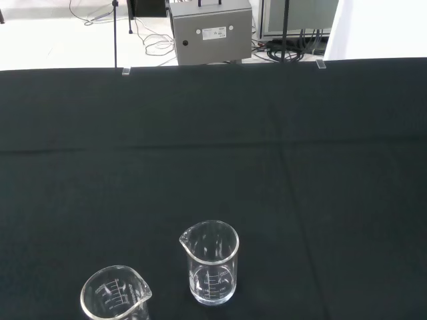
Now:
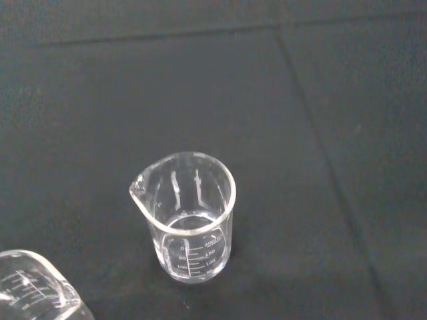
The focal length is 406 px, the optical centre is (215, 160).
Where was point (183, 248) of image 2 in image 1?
[207, 275]
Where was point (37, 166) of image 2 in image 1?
[116, 227]
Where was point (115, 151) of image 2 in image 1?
[166, 220]
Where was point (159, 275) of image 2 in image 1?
[190, 298]
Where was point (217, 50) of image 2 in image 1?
[237, 157]
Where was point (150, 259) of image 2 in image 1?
[185, 291]
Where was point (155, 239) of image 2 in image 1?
[191, 271]
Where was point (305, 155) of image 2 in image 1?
[290, 231]
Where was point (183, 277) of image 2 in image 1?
[205, 299]
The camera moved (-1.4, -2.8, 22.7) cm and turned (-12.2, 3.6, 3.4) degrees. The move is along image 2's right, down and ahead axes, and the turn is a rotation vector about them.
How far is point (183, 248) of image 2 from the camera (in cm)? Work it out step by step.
In image 1: (207, 275)
Lens distortion: small
Corrected for the turn = (207, 275) rotated by (12.2, -3.6, -3.4) degrees = (186, 187)
Disparity in y = 187 - 248 = -61 px
Pixels from centre = 187 - 160 = 27 px
Depth = (focal length · move down - pixels from centre · move ahead) / disparity = (406 · (-2.8) - 27 · 22.7) / (-61) = (-1136.8 - 612.9) / (-61) = -1749.7 / (-61) = 28.7 cm
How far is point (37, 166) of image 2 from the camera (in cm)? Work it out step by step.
In image 1: (116, 227)
Lens distortion: small
Corrected for the turn = (116, 227) rotated by (12.2, -3.6, -3.4) degrees = (92, 147)
Disparity in x = 92 - 37 = 55 px
Pixels from centre = 92 - 215 = -123 px
Depth = (focal length · move right - pixels from centre · move ahead) / disparity = (406 · (-1.4) - (-123) · 22.7) / 55 = (-568.4 - (-2792.1)) / 55 = 2223.7 / 55 = 40.4 cm
